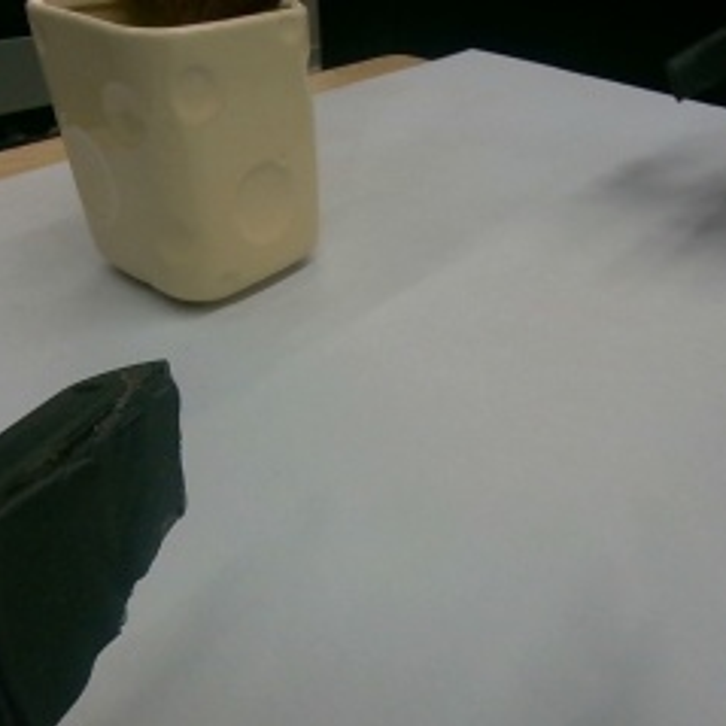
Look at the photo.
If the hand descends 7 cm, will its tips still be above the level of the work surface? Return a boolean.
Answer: True.
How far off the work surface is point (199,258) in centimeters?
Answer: Its height is 2.7 cm.
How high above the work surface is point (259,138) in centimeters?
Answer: It's 6.9 cm up.
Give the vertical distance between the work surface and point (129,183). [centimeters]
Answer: Its height is 5.5 cm.
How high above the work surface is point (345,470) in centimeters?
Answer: Its height is 0.0 cm.
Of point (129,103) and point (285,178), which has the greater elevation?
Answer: Point (129,103) is higher.
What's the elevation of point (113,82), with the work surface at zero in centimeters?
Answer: It's 9.2 cm up.
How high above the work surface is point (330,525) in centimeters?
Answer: It's 0.0 cm up.
